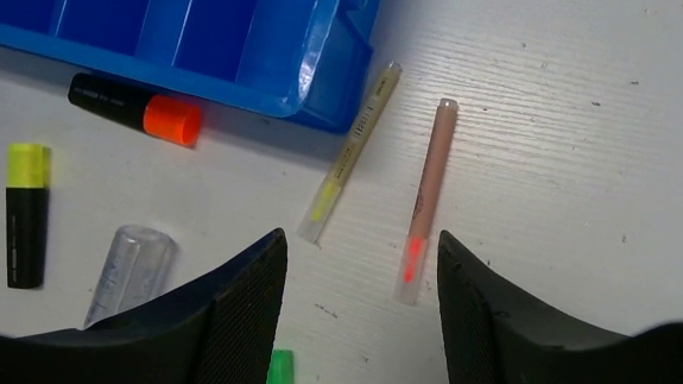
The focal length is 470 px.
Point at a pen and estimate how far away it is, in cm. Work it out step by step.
Pixel: (408, 285)
Endpoints: (403, 302), (450, 100)
Apparent size = sqrt((450 - 403)^2 + (302 - 100)^2) = 207 px
Real size ≈ 11.8 cm
Depth = focal length * real size / apparent size = 470 * 11.8 / 207 = 26.8 cm
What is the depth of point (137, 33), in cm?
31.7
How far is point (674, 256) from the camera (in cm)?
23.8
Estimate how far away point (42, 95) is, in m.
0.346
